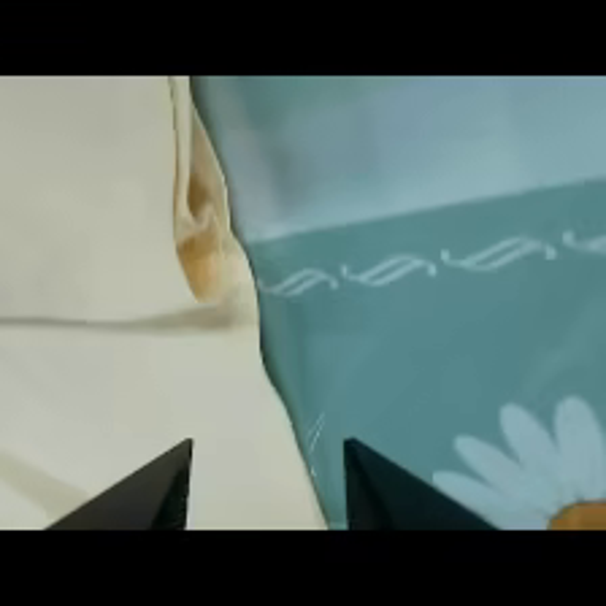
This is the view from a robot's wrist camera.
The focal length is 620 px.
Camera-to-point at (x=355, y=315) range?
237 millimetres
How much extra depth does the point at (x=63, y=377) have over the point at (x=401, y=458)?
74 millimetres
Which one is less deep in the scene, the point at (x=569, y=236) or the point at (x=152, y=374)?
The point at (x=569, y=236)
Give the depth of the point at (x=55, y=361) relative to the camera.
328 millimetres
